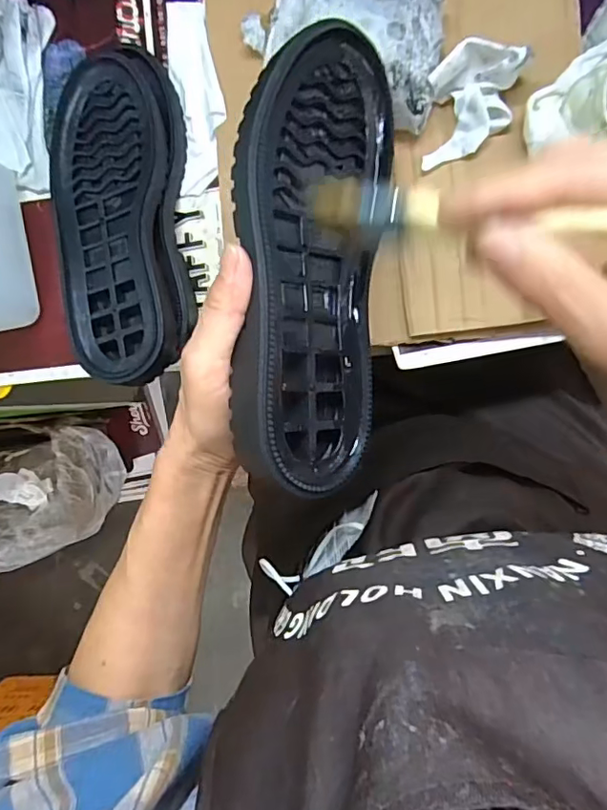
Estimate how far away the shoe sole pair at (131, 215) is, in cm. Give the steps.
Endpoints: (112, 44), (129, 386)
True size ≈ 24.7 cm
Size in the image = √((129 − 112)² + (386 − 44)²) = 342 px
Focal length ≈ 530 px
Distance = focal length × true size ÷ size in the image = 530 × 24.7 ÷ 342 = 38.3 cm
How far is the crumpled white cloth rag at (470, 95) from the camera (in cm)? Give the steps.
Endpoints: (471, 36), (432, 170)
True size ≈ 8.8 cm
Size in the image = √((471 − 432)² + (170 − 36)²) = 140 px
Distance = focal length × true size ÷ size in the image = 530 × 8.8 ÷ 140 = 33.3 cm
